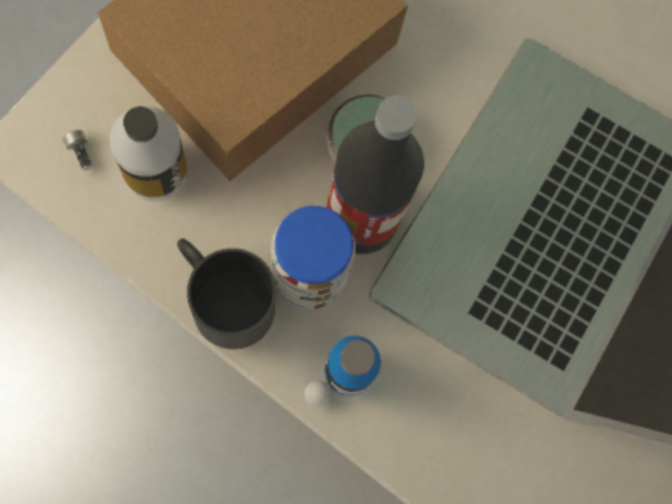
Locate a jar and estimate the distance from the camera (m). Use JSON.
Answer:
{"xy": [311, 257], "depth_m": 0.955}

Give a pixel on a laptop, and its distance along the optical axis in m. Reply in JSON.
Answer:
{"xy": [625, 254], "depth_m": 1.093}

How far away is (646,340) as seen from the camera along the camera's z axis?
1.022 metres

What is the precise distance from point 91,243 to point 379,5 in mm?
374

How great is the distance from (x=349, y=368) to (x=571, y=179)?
33.1cm

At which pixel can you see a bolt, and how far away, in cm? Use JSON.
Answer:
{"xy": [77, 145], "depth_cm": 107.7}

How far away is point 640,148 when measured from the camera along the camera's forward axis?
3.679 ft

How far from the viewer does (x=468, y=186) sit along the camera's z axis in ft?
3.608

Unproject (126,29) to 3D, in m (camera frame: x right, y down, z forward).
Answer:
(-0.203, -0.216, 1.029)

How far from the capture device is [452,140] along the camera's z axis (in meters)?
1.123

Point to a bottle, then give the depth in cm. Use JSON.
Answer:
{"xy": [149, 152], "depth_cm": 97.6}

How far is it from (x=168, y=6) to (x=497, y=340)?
1.519 ft

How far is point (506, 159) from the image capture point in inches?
43.69

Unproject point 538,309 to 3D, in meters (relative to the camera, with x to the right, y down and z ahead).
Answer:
(0.205, 0.058, 1.073)

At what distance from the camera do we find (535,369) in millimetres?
1059

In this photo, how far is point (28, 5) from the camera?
2.017 metres

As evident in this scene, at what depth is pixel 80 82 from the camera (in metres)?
1.111
